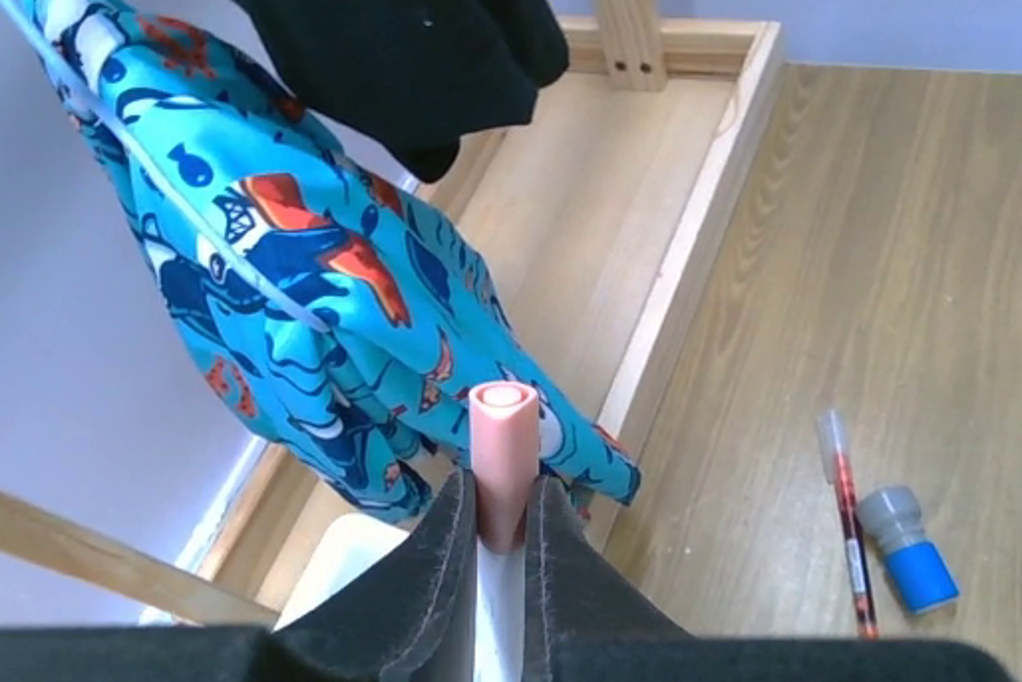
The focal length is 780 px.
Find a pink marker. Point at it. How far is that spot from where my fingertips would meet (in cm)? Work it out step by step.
Where the fingertips would meet: pixel (508, 495), depth ≈ 14.9 cm
Pink marker: pixel (504, 432), depth ≈ 13.3 cm
Forward = object depth - fingertip depth = 13.3 - 14.9 = -1.6 cm
Right of the fingertips ≈ 0.0 cm
Down from the fingertips ≈ -1.3 cm
Straight-line distance = √(forward² + right² + down²) = √((-1.6)² + 0.0² + (-1.3)²) = 2.1 cm
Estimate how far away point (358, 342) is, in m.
0.226
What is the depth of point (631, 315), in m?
0.564
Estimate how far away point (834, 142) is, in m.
0.592
